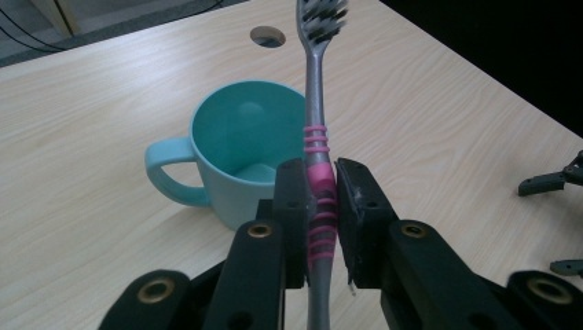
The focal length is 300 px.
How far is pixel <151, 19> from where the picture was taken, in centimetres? That's 147.4 centimetres.
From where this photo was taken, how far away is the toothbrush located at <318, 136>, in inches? Roughly 4.3 inches.
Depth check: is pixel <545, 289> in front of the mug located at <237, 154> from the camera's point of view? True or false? True
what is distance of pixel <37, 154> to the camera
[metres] Roughly 0.261 metres.
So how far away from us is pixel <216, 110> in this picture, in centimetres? Roughly 21.1 centimetres.
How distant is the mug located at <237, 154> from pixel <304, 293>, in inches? About 5.1 inches, straight-line.
